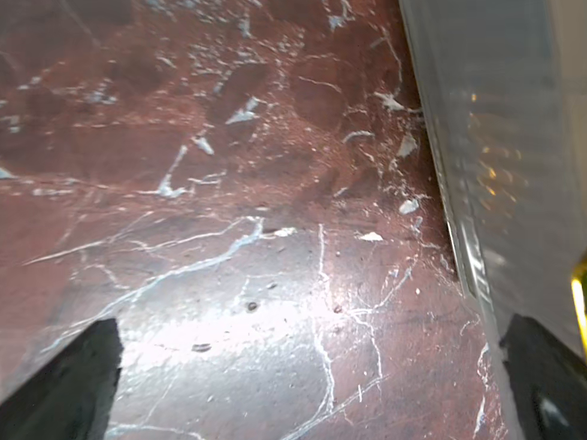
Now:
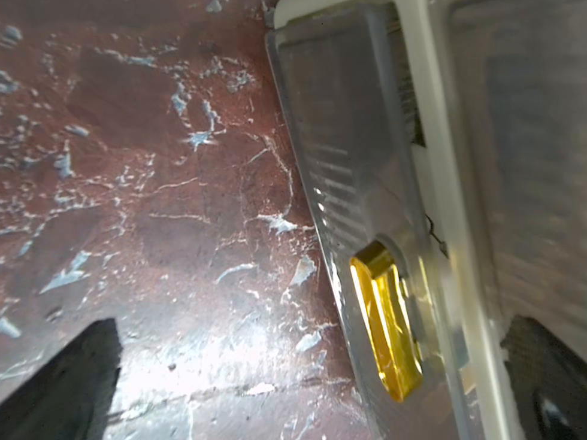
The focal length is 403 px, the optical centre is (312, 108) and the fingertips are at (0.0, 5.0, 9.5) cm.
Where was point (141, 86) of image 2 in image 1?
out of view
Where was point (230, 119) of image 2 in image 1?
[357, 9]
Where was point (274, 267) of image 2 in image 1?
[385, 139]
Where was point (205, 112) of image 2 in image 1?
[340, 0]
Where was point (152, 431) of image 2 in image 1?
[295, 249]
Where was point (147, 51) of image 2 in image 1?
out of view
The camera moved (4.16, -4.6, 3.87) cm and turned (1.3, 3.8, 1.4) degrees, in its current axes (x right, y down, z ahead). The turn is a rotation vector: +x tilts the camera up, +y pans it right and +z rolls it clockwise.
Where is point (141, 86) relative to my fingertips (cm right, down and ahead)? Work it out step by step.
In image 1: out of view, so can't triangulate
Estimated depth ≈ 14.7 cm
Right of the camera = (x − centre x) × depth ÷ focal length = (141 − 312) × 14.7 ÷ 403 = -6.2 cm
Down from the camera = (y − centre y) × depth ÷ focal length = (86 − 108) × 14.7 ÷ 403 = -0.8 cm
From the fingertips = (right, down, depth) − fingertips = (-6.2, -0.8, 14.7) − (0.0, 5.0, 9.5) = (-6.2, -5.8, 5.2) cm
Would the fingertips close on that exact spot? no
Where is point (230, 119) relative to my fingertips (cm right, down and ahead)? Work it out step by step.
In image 1: (357, 9)
Lens distortion: small, but non-square pixels can throw off triangulation
Estimated depth ≈ 16.4 cm
Right of the camera = (x − centre x) × depth ÷ focal length = (230 − 312) × 16.4 ÷ 403 = -3.3 cm
Down from the camera = (y − centre y) × depth ÷ focal length = (119 − 108) × 16.4 ÷ 403 = 0.4 cm
From the fingertips = (right, down, depth) − fingertips = (-3.3, 0.4, 16.4) − (0.0, 5.0, 9.5) = (-3.3, -4.6, 6.9) cm
Would the fingertips close on that exact spot? no
